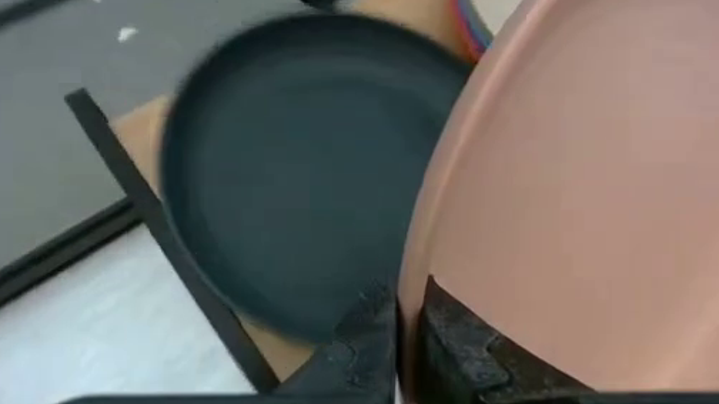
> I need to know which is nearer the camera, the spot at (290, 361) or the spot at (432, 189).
the spot at (432, 189)
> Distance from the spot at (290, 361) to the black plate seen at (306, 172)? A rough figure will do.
107 mm
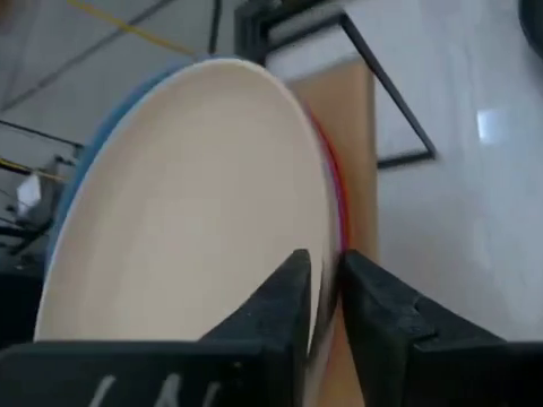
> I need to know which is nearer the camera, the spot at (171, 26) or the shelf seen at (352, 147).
the shelf seen at (352, 147)
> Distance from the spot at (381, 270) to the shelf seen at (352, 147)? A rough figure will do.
104 mm
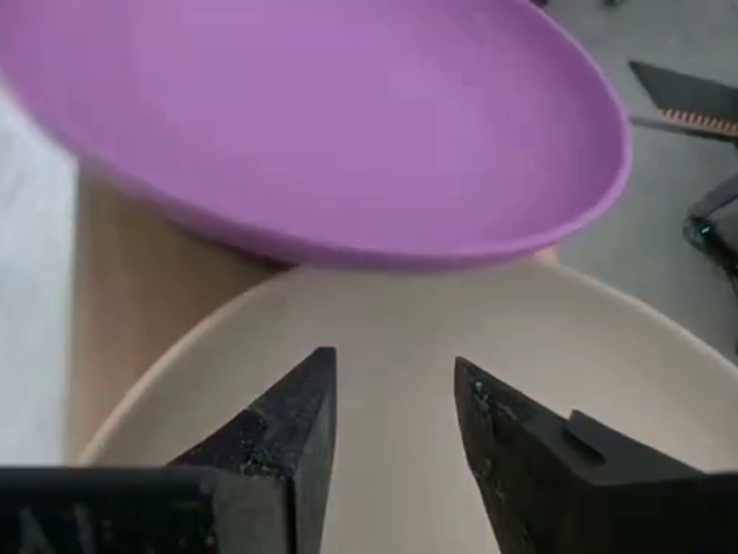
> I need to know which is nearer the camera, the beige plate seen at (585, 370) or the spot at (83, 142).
the spot at (83, 142)
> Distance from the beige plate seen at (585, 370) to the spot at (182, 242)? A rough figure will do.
153 mm
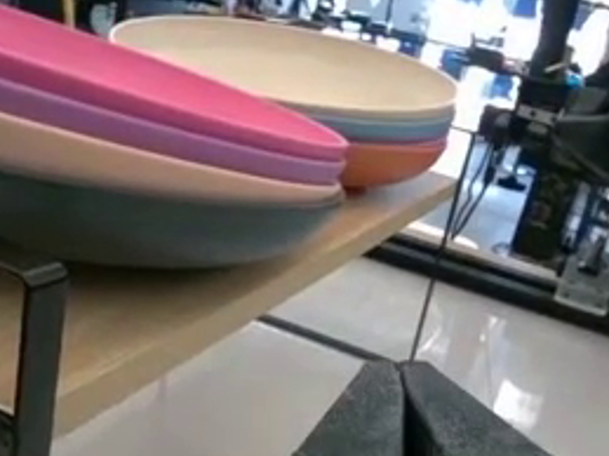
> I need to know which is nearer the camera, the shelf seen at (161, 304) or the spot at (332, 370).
the shelf seen at (161, 304)
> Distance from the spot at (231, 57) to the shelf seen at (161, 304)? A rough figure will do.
256 mm
